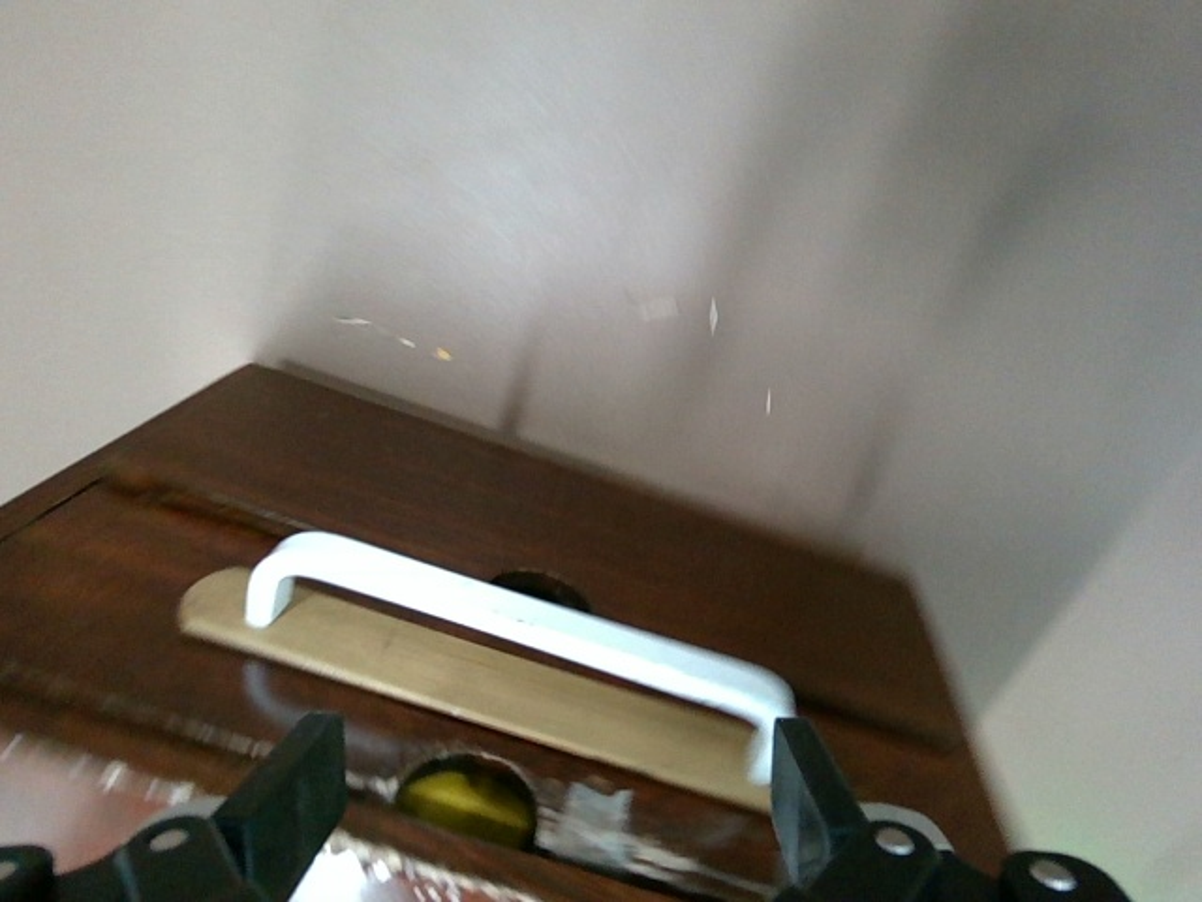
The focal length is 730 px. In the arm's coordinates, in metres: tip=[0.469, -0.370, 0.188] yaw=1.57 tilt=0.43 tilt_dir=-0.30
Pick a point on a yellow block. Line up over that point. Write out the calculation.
Yellow block: pixel (457, 799)
Where the gripper would land: (587, 619)
Offset right in the image ~ -0.028 m
Offset up in the image ~ -0.030 m
Image right, in the arm's axes = (cos(yaw), sin(yaw)) = (cos(1.57), sin(1.57)) = (0.001, 1.000)
Image up, in the arm's axes = (-sin(yaw), cos(yaw)) = (-1.000, 0.001)
Move = offset right * image right + offset up * image up = -0.028 * (0.001, 1.000) + (-0.030) * (-1.000, 0.001) = (0.030, -0.028) m
Goal = tip + move = (0.469, -0.370) + (0.030, -0.028) = (0.499, -0.398) m
Distance to move = sqrt(0.030**2 + (-0.028)**2) = 0.041 m
Already lined up (within 0.02 m)? 0.041 >= 0.02, so no
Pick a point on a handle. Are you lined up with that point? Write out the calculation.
Handle: pixel (526, 621)
Where the gripper would land: (587, 619)
Offset right in the image ~ -0.016 m
Offset up in the image ~ 0.000 m
Image right, in the arm's axes = (cos(yaw), sin(yaw)) = (cos(1.57), sin(1.57)) = (0.001, 1.000)
Image up, in the arm's axes = (-sin(yaw), cos(yaw)) = (-1.000, 0.001)
Move = offset right * image right + offset up * image up = -0.016 * (0.001, 1.000) + 0.000 * (-1.000, 0.001) = (0.000, -0.016) m
Goal = tip + move = (0.469, -0.370) + (0.000, -0.016) = (0.469, -0.386) m
Distance to move = sqrt(0.000**2 + (-0.016)**2) = 0.016 m
Lined up (within 0.02 m)? 0.016 < 0.02, so yes
